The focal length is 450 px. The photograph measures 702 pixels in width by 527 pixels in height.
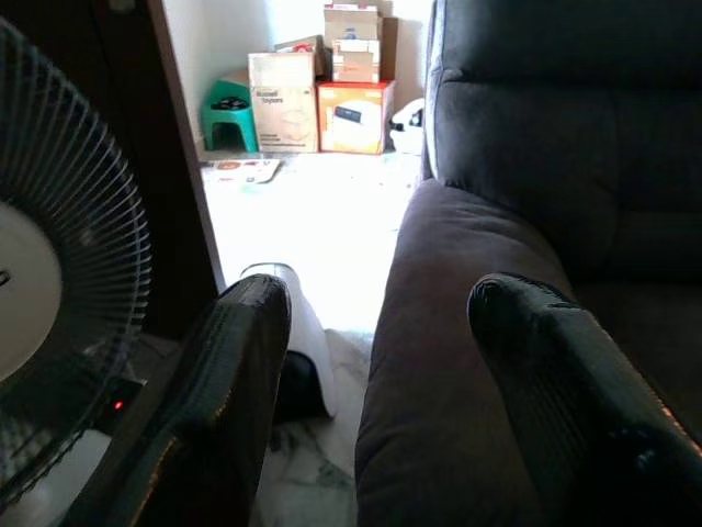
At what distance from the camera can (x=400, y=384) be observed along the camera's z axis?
1.318 feet

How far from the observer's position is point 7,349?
0.233 m

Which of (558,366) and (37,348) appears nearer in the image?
(558,366)

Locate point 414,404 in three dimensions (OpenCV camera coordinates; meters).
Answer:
(0.049, 0.122, 0.378)

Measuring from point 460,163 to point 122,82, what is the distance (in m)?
0.694

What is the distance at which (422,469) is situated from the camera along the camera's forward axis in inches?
13.23

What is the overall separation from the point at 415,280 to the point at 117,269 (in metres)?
0.328

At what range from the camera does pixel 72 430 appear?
355 millimetres

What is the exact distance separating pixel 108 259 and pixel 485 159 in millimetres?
593

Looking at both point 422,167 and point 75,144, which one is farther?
point 422,167

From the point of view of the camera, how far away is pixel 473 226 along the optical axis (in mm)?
659

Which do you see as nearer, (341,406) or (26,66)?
(26,66)

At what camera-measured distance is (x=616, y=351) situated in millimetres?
65

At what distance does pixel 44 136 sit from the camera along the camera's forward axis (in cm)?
29.0

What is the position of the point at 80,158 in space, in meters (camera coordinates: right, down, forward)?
(-0.198, -0.074, 0.314)

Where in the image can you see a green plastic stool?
(230, 114)

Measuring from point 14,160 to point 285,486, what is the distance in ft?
2.730

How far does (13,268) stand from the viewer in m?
0.233
